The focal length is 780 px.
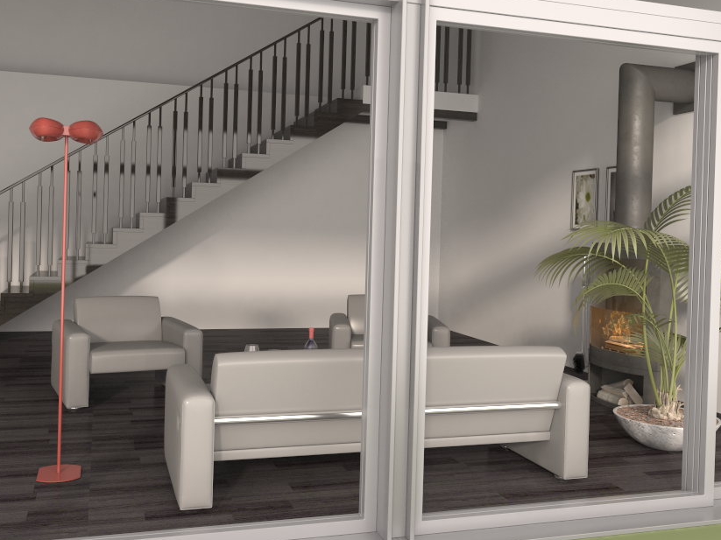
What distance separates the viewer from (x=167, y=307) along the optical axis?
9.50 metres

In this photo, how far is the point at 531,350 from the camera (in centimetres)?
399

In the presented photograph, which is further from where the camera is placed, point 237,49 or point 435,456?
point 237,49

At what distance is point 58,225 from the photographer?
9032 mm

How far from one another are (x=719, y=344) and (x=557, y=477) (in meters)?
2.42

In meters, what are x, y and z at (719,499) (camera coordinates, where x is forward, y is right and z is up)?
(3.88, 1.75, -1.12)

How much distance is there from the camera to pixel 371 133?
10.7 feet

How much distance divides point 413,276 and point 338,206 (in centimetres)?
699

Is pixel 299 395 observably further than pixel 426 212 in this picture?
Yes

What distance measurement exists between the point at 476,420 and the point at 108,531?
1.83 metres

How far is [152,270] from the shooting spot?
30.9ft

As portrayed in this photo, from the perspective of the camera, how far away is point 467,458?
4494 millimetres

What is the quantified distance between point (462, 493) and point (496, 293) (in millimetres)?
5390

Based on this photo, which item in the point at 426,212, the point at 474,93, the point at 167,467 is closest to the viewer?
the point at 426,212

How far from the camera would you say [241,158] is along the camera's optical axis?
8721 mm

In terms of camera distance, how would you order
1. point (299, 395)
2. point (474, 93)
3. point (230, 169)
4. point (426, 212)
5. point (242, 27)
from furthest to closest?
point (242, 27)
point (474, 93)
point (230, 169)
point (299, 395)
point (426, 212)

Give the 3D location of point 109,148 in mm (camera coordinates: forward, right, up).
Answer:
(9164, -2994, 1455)

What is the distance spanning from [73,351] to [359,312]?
250 centimetres

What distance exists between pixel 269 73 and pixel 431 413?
25.8 feet

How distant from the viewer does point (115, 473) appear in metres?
4.00

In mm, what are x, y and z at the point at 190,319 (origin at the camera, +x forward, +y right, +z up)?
(9589, -2102, -616)

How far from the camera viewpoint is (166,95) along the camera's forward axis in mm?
9332

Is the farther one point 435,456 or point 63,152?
point 63,152
